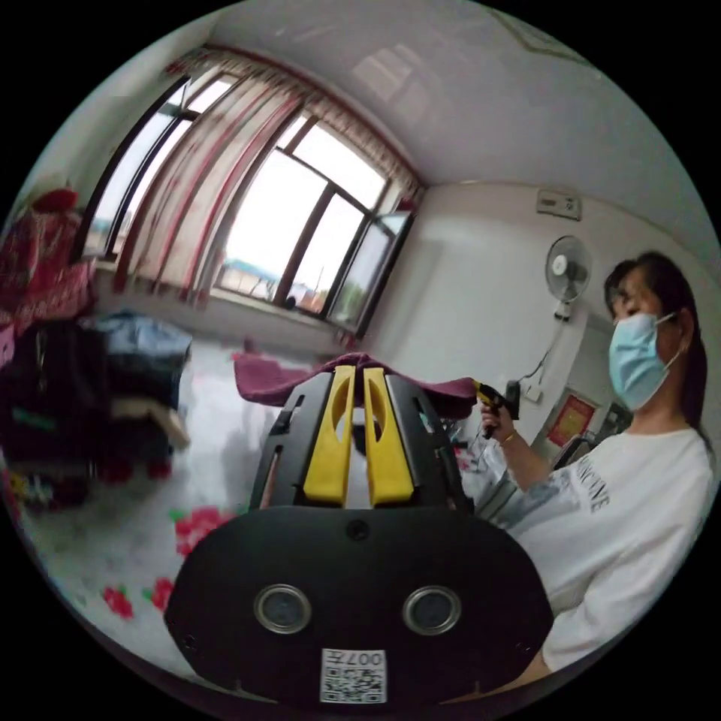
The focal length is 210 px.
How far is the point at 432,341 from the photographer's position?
7.341ft

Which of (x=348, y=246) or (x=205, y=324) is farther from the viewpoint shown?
(x=348, y=246)

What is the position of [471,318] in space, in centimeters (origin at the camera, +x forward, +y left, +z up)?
(196.7, -110.9, 49.0)

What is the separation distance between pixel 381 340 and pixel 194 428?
225.0cm

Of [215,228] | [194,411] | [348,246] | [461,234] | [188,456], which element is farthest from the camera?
[348,246]

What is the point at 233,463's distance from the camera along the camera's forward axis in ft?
2.36

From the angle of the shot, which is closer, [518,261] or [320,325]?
[518,261]

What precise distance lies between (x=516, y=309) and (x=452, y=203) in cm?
168.7

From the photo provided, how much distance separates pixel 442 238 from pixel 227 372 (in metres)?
2.67

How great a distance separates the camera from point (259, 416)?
1.09 metres

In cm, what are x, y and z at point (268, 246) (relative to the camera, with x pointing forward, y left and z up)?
(201.4, 105.3, 134.1)

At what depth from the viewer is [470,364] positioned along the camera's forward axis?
194.5cm

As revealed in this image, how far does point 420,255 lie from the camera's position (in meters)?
2.40

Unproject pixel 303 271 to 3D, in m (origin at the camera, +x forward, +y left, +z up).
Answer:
(2.456, 0.741, 1.199)

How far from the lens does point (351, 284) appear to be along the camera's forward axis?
2718mm

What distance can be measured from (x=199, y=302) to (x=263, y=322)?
701 millimetres

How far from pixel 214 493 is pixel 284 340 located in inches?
76.40

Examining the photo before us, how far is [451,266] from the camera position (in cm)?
213.5

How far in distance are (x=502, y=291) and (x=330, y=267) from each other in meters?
2.11

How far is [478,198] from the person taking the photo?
1895 mm

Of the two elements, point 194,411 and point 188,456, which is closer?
point 188,456

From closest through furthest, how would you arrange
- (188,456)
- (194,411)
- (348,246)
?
(188,456)
(194,411)
(348,246)

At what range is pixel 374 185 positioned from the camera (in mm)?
2365
